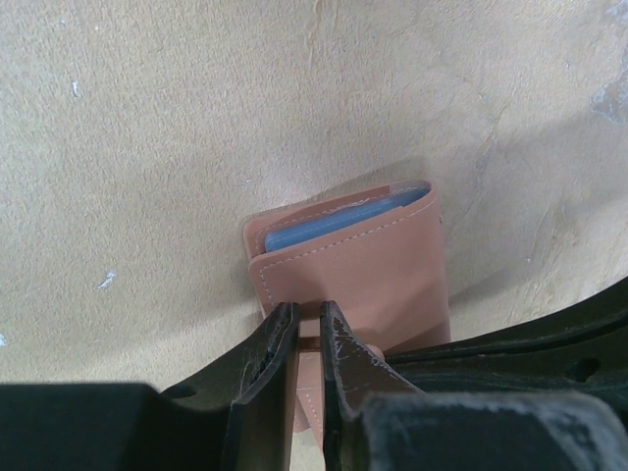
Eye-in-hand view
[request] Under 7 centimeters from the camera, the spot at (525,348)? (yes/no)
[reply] no
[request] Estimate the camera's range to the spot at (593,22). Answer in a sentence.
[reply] The spot at (593,22) sits about 17.5 centimeters away.
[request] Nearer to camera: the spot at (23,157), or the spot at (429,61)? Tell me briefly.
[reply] Going with the spot at (23,157).
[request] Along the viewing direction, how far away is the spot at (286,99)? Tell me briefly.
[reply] Estimated at 14.0 centimeters.
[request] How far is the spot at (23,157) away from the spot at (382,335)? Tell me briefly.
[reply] roughly 13.2 centimeters
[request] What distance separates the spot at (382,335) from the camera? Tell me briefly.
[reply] 16.5 centimeters from the camera.
